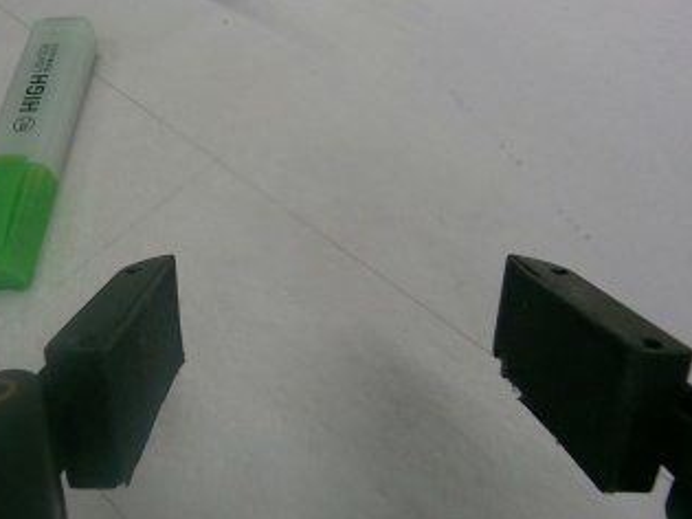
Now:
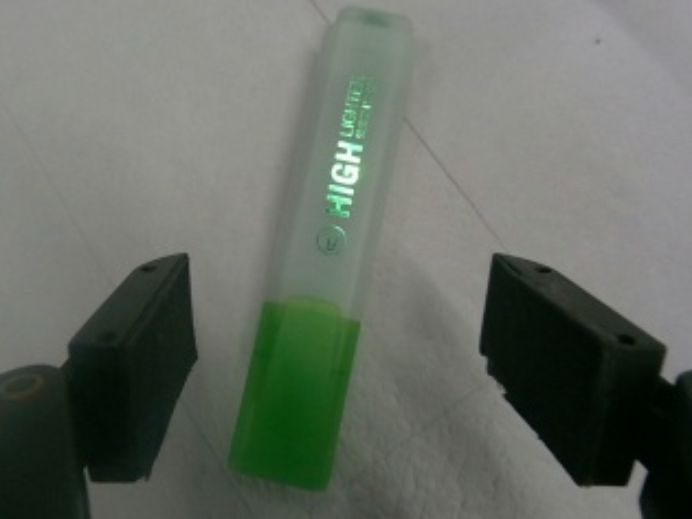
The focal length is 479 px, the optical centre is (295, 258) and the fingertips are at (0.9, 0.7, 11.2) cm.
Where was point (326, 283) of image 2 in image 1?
[18, 146]
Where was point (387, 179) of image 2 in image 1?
[81, 104]
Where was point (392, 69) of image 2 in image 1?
[74, 40]
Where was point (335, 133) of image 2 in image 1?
[29, 73]
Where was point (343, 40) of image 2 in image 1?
[38, 30]
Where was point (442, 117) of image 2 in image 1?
[125, 72]
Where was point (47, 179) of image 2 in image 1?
out of view
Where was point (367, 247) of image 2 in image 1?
[57, 128]
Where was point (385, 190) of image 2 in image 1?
[79, 111]
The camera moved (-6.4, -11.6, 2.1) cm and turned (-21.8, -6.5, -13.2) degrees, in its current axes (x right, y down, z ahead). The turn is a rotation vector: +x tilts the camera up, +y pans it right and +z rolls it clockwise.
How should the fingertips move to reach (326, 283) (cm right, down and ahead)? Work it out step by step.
Same point in image 1: (18, 146)
Lens distortion: small
With the camera's turn undone = (18, 146) rotated by (21.8, 6.5, 13.2) degrees = (97, -130)
Shift in y = -130 - 283 = -413 px
Pixels from centre = -130 - 258 = -388 px
Depth = (focal length * move down - pixels from centre * move ahead) / shift = (479 * (-11.6) - (-388) * 2.1) / (-413) = (-5556.4 - (-814.8)) / (-413) = -4741.6 / (-413) = 11.5 cm
Right of the camera = (x - centre x) * depth / focal length = (326 - 295) * 11.5 / 479 = 0.7 cm
Down from the camera = (y - centre y) * depth / focal length = (283 - 258) * 11.5 / 479 = 0.6 cm
Offset = (right, down, depth) - fingertips = (0.7, 0.6, 11.5) - (0.9, 0.7, 11.2) = (-0.2, -0.1, 0.3) cm
Between the fingers? yes
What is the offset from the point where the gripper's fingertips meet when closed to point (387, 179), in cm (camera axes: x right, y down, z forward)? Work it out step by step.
Same point in image 1: (81, 104)
Lens distortion: small
With the camera's turn undone = (81, 104) rotated by (21.8, 6.5, 13.2) degrees = (171, -177)
Shift in y = -177 - 179 = -356 px
Pixels from centre = -177 - 258 = -435 px
Depth = (focal length * move down - pixels from centre * move ahead) / shift = (479 * (-11.6) - (-435) * 2.1) / (-356) = (-5556.4 - (-913.5)) / (-356) = -4642.9 / (-356) = 13.0 cm
Right of the camera = (x - centre x) * depth / focal length = (387 - 295) * 13.0 / 479 = 2.5 cm
Down from the camera = (y - centre y) * depth / focal length = (179 - 258) * 13.0 / 479 = -2.1 cm
Offset = (right, down, depth) - fingertips = (2.5, -2.1, 13.0) - (0.9, 0.7, 11.2) = (1.6, -2.8, 1.8) cm
Between the fingers? no
